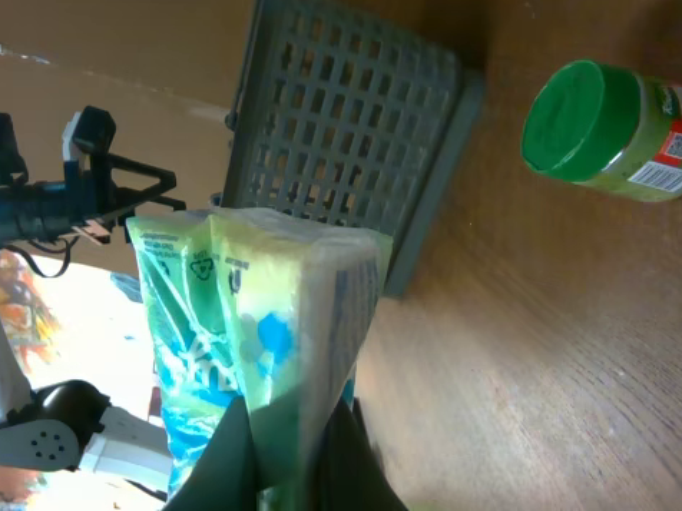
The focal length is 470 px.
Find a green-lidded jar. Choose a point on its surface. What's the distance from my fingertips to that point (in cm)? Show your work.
Where the fingertips would meet: at (282, 422), depth ≈ 9.5 cm
Green-lidded jar: at (626, 133), depth ≈ 24.5 cm
Forward = object depth − fingertip depth = 24.5 − 9.5 = 15.0 cm
Right of the fingertips ≈ 18.2 cm
Down from the fingertips ≈ -9.8 cm
Distance = √(forward² + right² + down²) = √(15.0² + 18.2² + (-9.8)²) = 25.5 cm
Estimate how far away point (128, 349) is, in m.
3.01
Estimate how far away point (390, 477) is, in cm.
57.1
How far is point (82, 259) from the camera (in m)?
1.01
